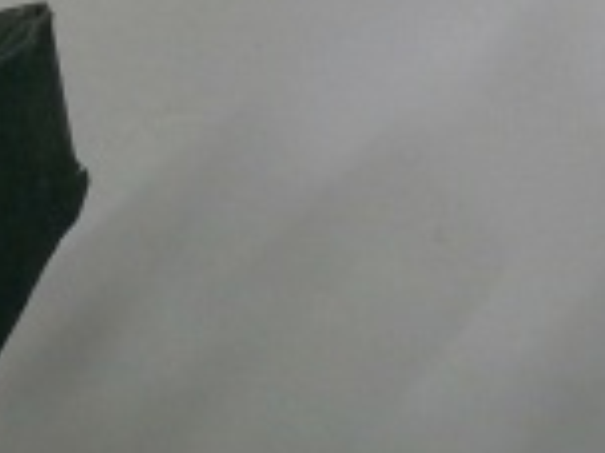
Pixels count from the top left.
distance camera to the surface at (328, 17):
0.136 m
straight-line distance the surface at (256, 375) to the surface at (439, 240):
0.033 m
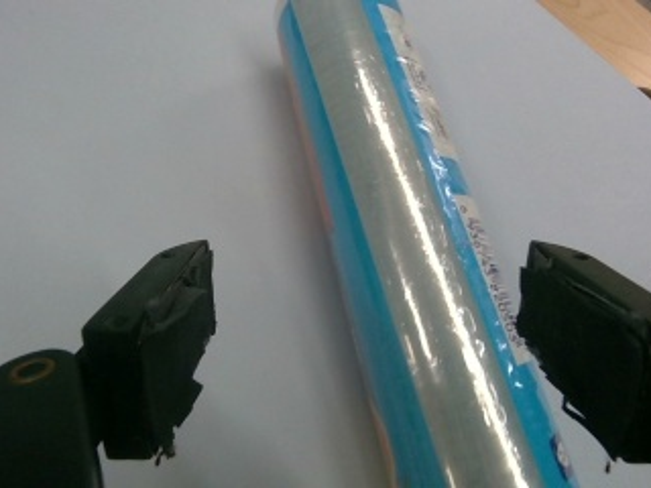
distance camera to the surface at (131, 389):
0.068 m
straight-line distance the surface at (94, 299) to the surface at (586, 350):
0.181 m
